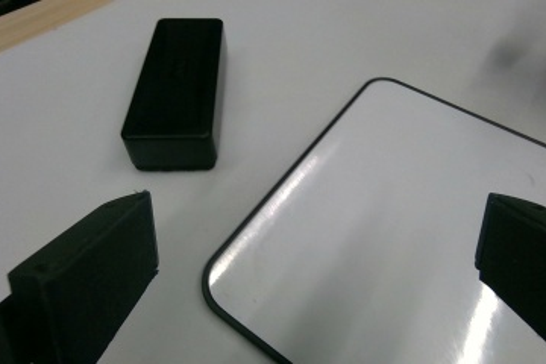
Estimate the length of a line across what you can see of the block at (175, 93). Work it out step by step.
Real span ≈ 5.0 cm
Opposite edges: (133, 93), (218, 95)
Apparent span = √((218 - 133)² + (95 - 93)²) = 85 px
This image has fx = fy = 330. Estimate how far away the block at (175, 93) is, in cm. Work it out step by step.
Distance = focal length × real span / apparent span = 330 × 5.0 / 85 = 19.4 cm
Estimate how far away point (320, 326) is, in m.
0.150
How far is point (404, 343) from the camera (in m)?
0.147
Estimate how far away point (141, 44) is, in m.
0.272
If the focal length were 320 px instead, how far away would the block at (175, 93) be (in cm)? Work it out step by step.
Distance = focal length × real span / apparent span = 320 × 5.0 / 85 = 18.8 cm
